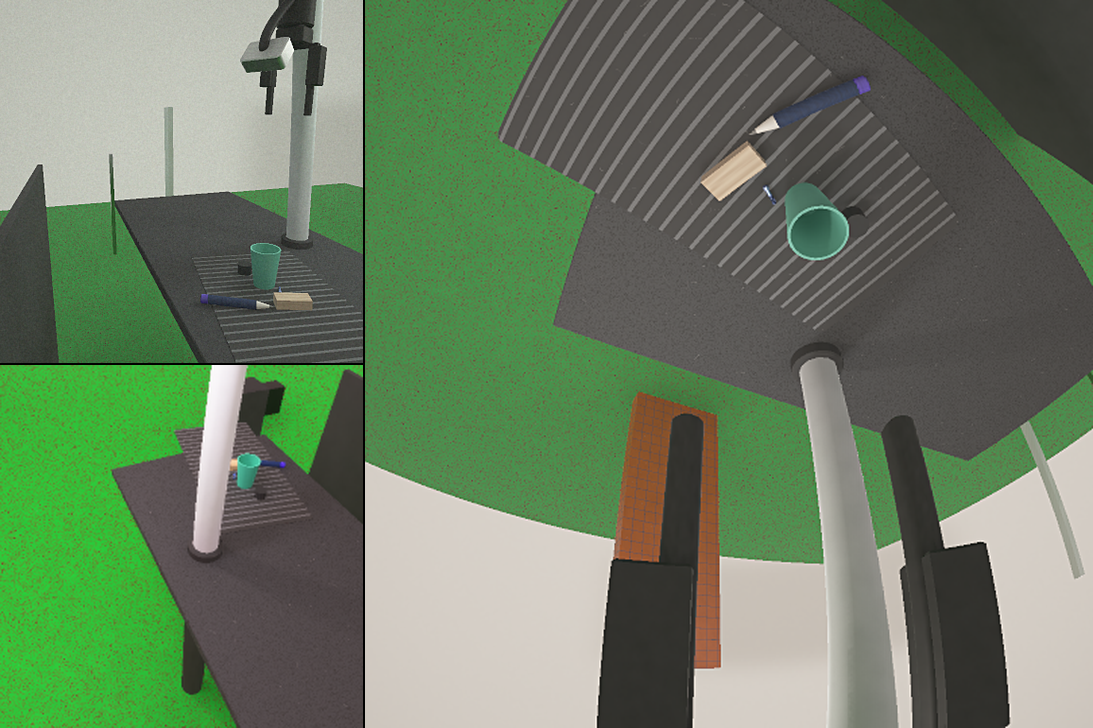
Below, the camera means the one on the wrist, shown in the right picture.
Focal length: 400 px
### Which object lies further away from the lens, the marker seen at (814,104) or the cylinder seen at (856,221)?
the cylinder

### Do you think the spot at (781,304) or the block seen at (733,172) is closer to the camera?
the block seen at (733,172)

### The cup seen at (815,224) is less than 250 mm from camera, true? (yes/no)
no

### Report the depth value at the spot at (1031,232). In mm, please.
roughly 467 mm

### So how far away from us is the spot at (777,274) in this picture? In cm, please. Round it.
roughly 53 cm

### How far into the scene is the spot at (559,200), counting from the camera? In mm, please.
roughly 1302 mm

